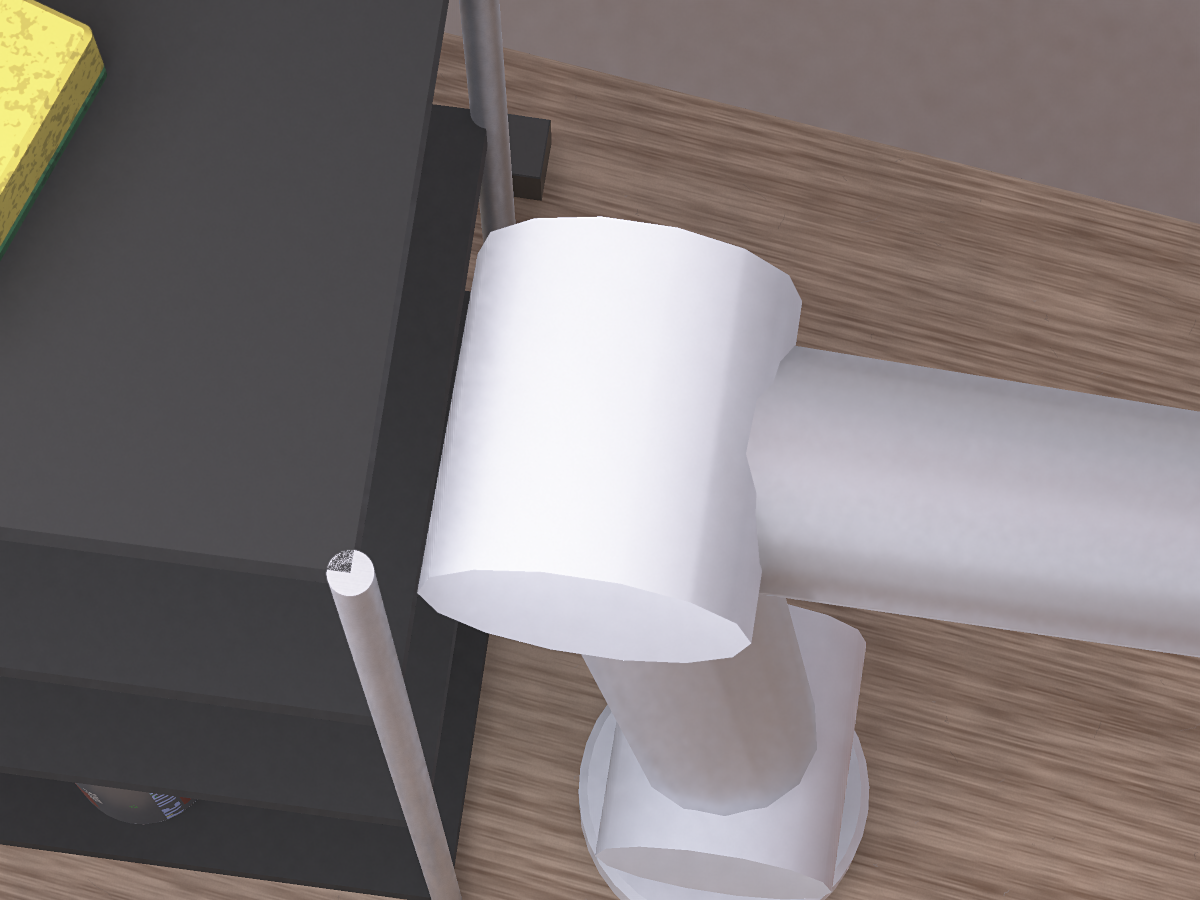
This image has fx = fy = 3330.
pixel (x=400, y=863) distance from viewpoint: 1.54 metres
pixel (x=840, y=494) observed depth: 1.00 metres
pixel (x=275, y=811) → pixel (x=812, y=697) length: 0.29 metres
